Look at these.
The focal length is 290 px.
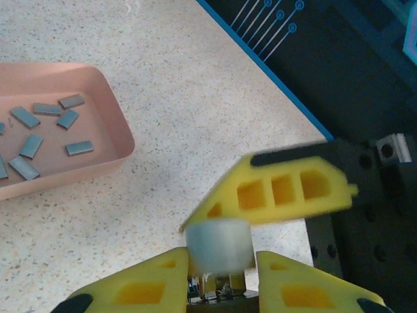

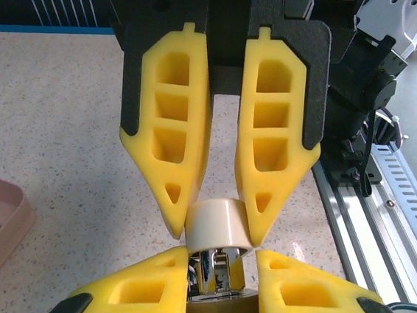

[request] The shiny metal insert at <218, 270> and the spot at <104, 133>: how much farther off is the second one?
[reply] The spot at <104, 133> is farther by 0.324m.
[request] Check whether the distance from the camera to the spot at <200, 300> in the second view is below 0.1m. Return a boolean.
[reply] True
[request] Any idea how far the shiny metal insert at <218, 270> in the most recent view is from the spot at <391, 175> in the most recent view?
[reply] Looks like 0.381m.
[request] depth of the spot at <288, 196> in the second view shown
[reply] Looks like 0.087m.
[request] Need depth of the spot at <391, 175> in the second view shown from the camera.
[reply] It's roughly 0.377m from the lens.
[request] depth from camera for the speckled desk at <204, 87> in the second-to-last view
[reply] It's 0.492m away.
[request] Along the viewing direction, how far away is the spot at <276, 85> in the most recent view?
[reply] Roughly 0.096m from the viewpoint.
